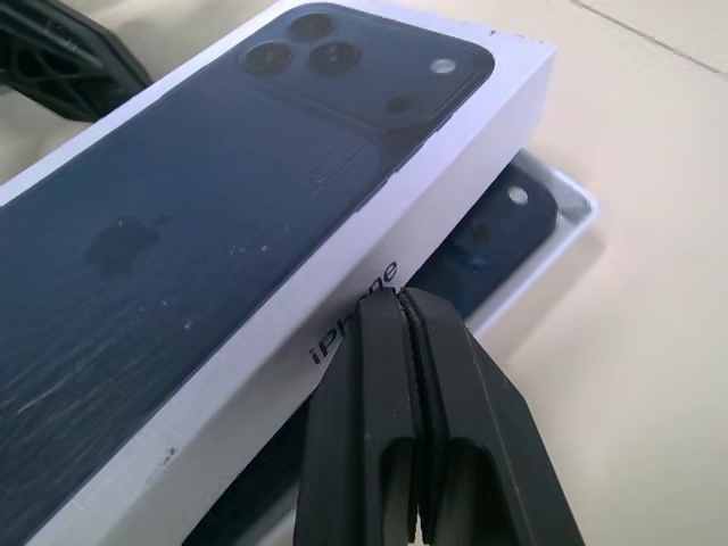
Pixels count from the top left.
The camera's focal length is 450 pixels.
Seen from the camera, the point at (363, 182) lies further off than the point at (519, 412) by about 3.2 centimeters.
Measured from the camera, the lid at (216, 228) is 9.5 centimeters away.
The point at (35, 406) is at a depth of 7.8 centimeters.
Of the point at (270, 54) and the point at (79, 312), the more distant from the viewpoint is the point at (270, 54).
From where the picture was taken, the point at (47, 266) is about 9.6 centimeters away.
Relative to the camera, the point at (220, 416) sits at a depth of 7.6 centimeters.
